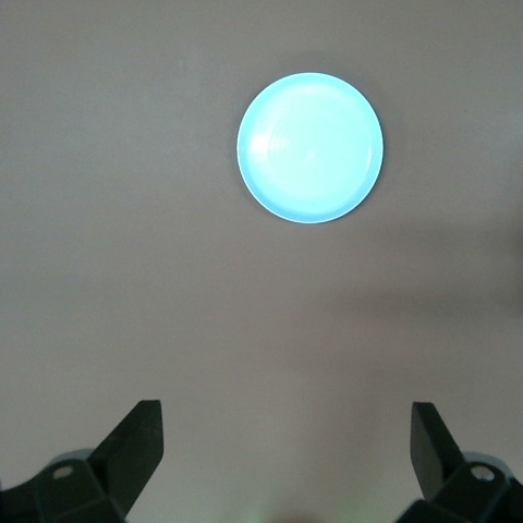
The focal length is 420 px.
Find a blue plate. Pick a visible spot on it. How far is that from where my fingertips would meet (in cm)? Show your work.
Where the fingertips would meet: at (286, 425), depth ≈ 16.4 cm
Blue plate: at (309, 146), depth ≈ 54.6 cm
Forward = object depth − fingertip depth = 54.6 − 16.4 = 38.2 cm
Right of the fingertips ≈ 0.7 cm
Down from the fingertips ≈ -21.7 cm
Straight-line distance = √(forward² + right² + down²) = √(38.2² + 0.7² + (-21.7)²) = 43.9 cm
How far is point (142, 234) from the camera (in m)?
0.58
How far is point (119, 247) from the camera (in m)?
0.59
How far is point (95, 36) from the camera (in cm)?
53.2
